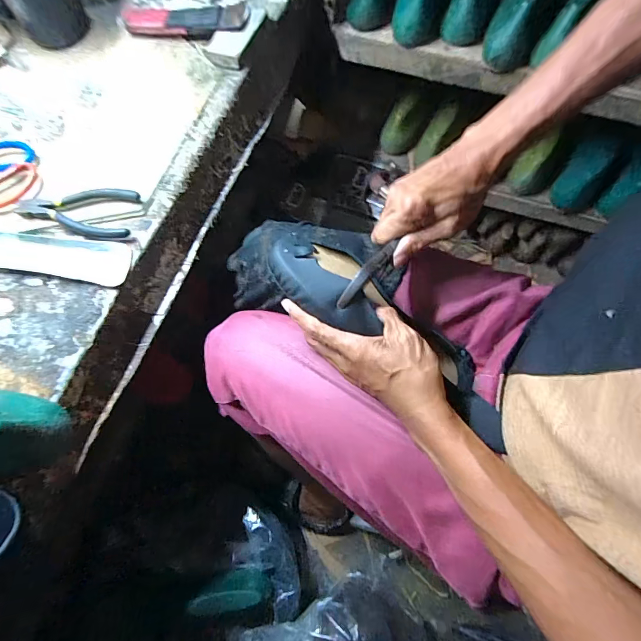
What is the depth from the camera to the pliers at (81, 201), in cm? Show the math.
Edges: (18, 204), (141, 203)
Actual size parallel to the image plane ≈ 14.7 cm
Size in pixels = √((141 − 18)² + (204 − 203)²) = 123 px
Focal length ≈ 380 px
Distance = focal length × actual size / size in pixels = 380 × 14.7 / 123 = 45.4 cm
